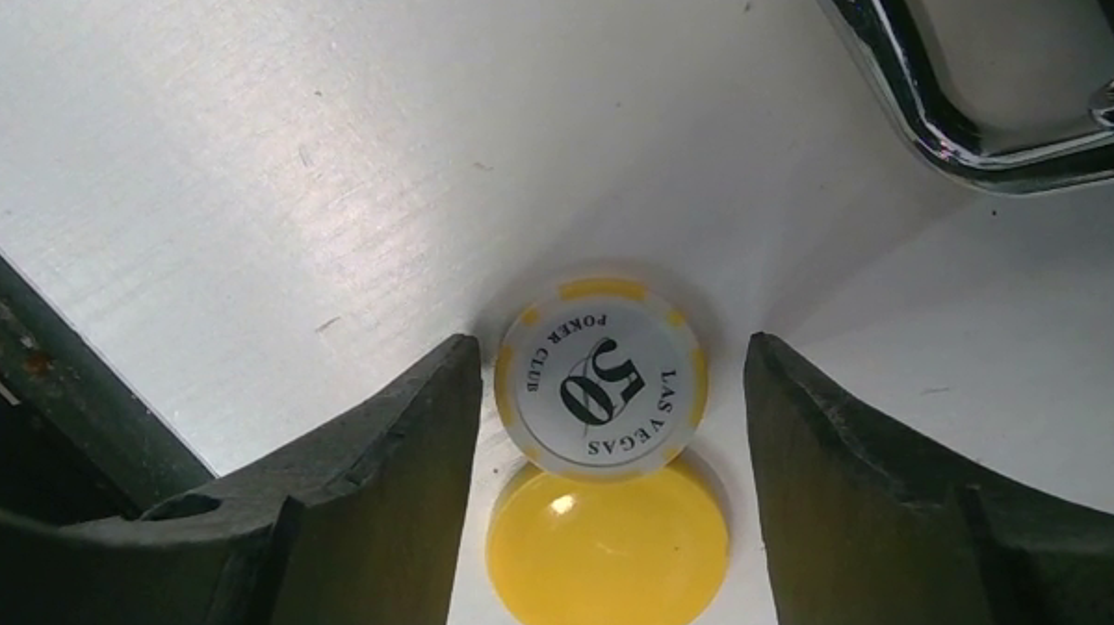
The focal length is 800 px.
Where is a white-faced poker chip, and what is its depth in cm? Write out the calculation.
Location: (600, 368)
Endpoints: (494, 379), (706, 379)
Size in the image = 706 - 494 = 212 px
Actual size: about 3.9 cm
Distance from the camera = focal length * actual size / size in the image = 800 * 3.9 / 212 = 14.7 cm
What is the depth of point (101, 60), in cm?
13.2
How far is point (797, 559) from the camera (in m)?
0.107
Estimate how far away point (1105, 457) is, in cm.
16.6
